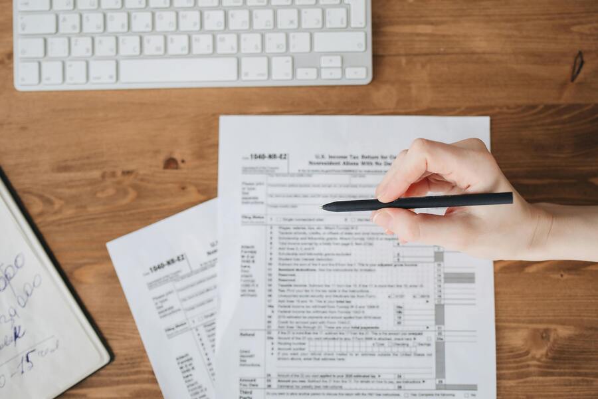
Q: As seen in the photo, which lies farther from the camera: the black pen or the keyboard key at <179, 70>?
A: the keyboard key
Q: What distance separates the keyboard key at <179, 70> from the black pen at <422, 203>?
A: 23.1 cm
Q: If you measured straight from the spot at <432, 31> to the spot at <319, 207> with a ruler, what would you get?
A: 17.4 cm
